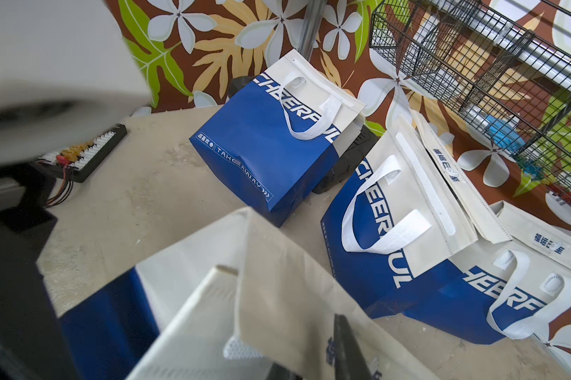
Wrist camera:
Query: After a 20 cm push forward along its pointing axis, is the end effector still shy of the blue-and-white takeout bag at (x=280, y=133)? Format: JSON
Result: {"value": true}
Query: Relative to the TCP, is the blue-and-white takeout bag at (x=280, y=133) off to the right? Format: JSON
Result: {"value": false}
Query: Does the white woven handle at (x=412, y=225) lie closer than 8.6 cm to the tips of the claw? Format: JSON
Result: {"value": false}
